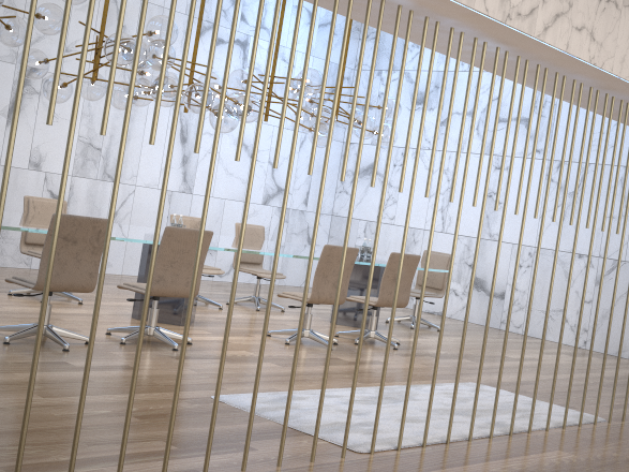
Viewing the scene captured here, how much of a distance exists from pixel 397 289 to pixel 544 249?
838 centimetres

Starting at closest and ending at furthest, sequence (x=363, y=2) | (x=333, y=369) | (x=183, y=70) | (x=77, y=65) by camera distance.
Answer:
(x=183, y=70), (x=363, y=2), (x=333, y=369), (x=77, y=65)

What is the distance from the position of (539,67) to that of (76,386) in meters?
3.55

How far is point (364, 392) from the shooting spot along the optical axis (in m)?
7.09

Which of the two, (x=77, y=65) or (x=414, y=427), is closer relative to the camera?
(x=414, y=427)

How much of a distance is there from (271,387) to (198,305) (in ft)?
14.5

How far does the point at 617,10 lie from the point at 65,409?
13.9 feet

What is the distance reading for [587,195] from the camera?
12.8m

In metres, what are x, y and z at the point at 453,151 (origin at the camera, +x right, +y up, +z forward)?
(2.14, 1.29, 14.48)

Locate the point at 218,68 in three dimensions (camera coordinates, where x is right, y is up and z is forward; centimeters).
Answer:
(-142, 247, 1399)

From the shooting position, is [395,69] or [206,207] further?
[395,69]

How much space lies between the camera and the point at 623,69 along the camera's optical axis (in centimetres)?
631

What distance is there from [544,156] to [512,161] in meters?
0.39

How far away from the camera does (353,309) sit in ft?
36.9

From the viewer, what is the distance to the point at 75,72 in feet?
40.6

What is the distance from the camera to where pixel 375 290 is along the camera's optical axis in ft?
36.9

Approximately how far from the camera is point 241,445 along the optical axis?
5.13 metres

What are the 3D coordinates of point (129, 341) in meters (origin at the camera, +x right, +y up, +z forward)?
(-1.51, -0.86, 7.90)

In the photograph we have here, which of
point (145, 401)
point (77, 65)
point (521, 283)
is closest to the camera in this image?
point (145, 401)

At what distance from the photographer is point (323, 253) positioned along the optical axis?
898 cm

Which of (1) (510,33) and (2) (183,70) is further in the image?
(1) (510,33)

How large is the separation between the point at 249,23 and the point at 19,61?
6176 mm

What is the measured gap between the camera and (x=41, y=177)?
12.2m
